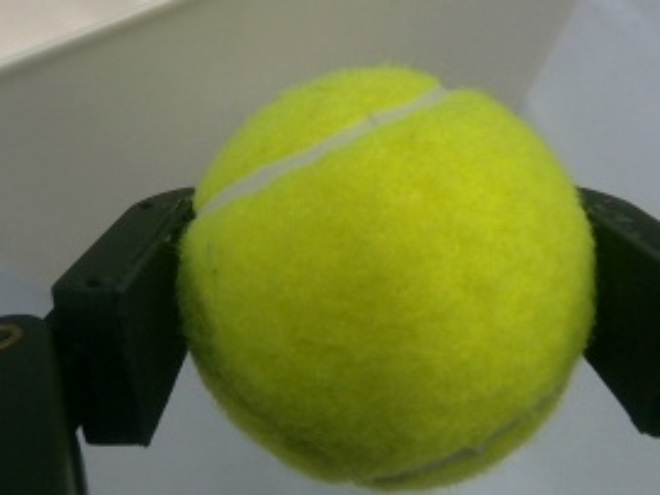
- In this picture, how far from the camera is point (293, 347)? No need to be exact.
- 7 centimeters
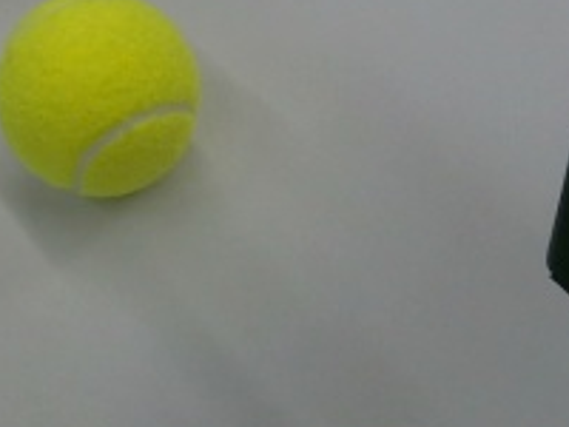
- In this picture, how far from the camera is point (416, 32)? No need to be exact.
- 28 centimeters
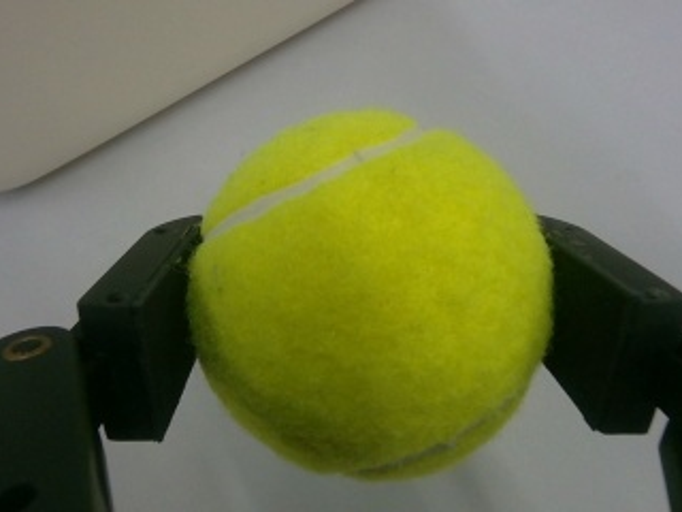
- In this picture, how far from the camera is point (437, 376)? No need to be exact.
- 7 centimeters
